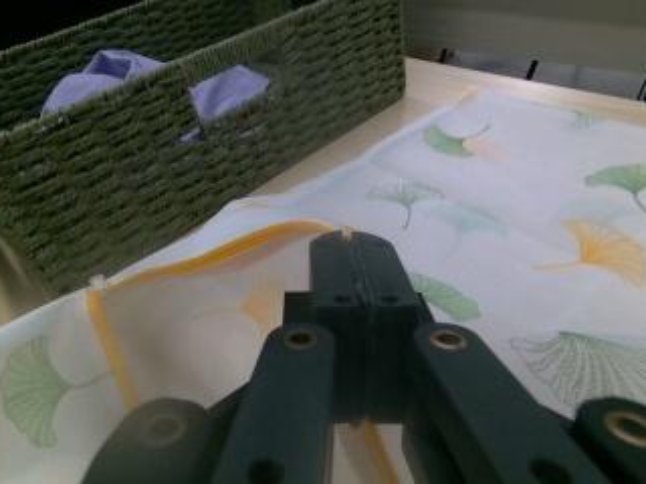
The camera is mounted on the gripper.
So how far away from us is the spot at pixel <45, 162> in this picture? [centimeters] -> 25.9 cm or so.
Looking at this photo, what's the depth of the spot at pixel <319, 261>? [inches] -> 3.8 in from the camera.
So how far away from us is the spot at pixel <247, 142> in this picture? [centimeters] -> Roughly 34.8 cm.
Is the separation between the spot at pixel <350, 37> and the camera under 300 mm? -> Nope
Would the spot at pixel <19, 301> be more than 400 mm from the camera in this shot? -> Nope
